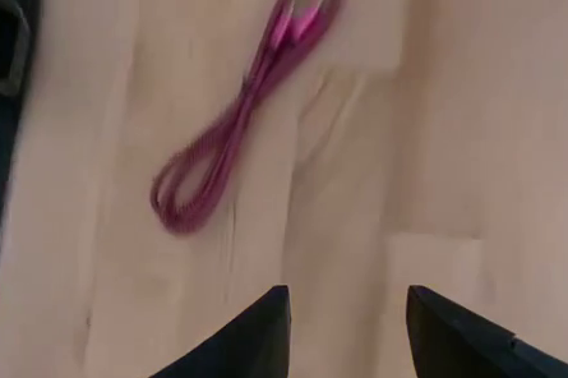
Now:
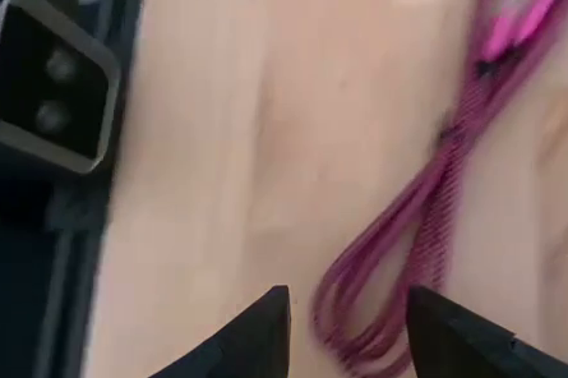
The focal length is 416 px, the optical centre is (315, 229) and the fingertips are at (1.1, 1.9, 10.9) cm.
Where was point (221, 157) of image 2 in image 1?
[103, 93]
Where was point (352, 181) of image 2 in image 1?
[191, 109]
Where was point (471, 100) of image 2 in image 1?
[259, 71]
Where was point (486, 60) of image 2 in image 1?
[271, 46]
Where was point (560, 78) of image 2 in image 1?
[325, 59]
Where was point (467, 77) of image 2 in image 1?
[259, 55]
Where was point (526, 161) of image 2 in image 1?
[294, 111]
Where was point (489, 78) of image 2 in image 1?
[269, 59]
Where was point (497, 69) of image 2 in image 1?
[278, 52]
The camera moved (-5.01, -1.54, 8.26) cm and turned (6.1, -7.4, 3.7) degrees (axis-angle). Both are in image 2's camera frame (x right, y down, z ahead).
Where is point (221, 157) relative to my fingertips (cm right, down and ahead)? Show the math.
Match in image 1: (103, 93)
Lens distortion: small
Without the rotation = (103, 93) rotated by (-6.1, 7.4, -3.7) degrees = (165, 158)
Disparity in x = 165 - 221 = -56 px
Pixels from centre = 165 - 315 = -150 px
Depth = (focal length * move right - pixels from centre * move ahead) / disparity = (416 * (-5.01) - (-150) * 8.26) / (-56) = (-2084.16 - (-1239)) / (-56) = -845.16 / (-56) = 15.1 cm
Right of the camera = (x - centre x) * depth / focal length = (221 - 315) * 15.1 / 416 = -3.4 cm
Down from the camera = (y - centre y) * depth / focal length = (157 - 229) * 15.1 / 416 = -2.6 cm
From the fingertips = (right, down, depth) - fingertips = (-3.4, -2.6, 15.1) - (1.1, 1.9, 10.9) = (-4.5, -4.5, 4.2) cm
Between the fingers? no
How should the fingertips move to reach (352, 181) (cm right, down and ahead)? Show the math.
Match in image 1: (191, 109)
Lens distortion: small
Without the rotation = (191, 109) rotated by (-6.1, 7.4, -3.7) degrees = (244, 165)
Disparity in x = 244 - 352 = -108 px
Pixels from centre = 244 - 315 = -71 px
Depth = (focal length * move right - pixels from centre * move ahead) / disparity = (416 * (-5.01) - (-71) * 8.26) / (-108) = (-2084.16 - (-586.46)) / (-108) = -1497.7 / (-108) = 13.9 cm
Right of the camera = (x - centre x) * depth / focal length = (352 - 315) * 13.9 / 416 = 1.2 cm
Down from the camera = (y - centre y) * depth / focal length = (181 - 229) * 13.9 / 416 = -1.6 cm
From the fingertips = (right, down, depth) - fingertips = (1.2, -1.6, 13.9) - (1.1, 1.9, 10.9) = (0.1, -3.5, 3.0) cm
Between the fingers? no
